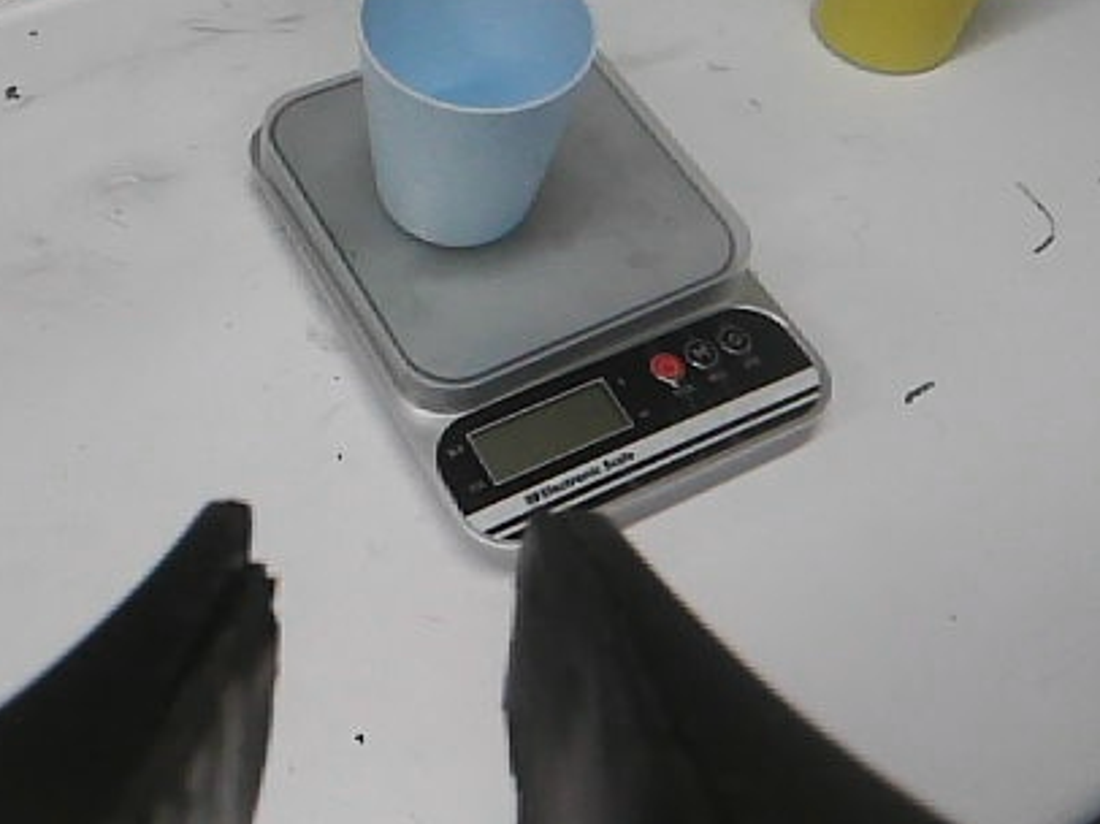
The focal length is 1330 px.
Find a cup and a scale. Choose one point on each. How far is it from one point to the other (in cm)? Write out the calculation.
Cup: at (478, 36), depth ≈ 45.5 cm
Scale: at (597, 356), depth ≈ 46.0 cm
Difference across the image ≈ 11.7 cm
Depth difference = 46.0 − 45.5 = 0.5 cm
Distance = √(difference across the image² + depth difference²) = √(11.7² + 0.5²) = 11.7 cm
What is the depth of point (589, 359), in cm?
45.8
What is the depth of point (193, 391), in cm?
46.6
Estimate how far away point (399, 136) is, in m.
0.415
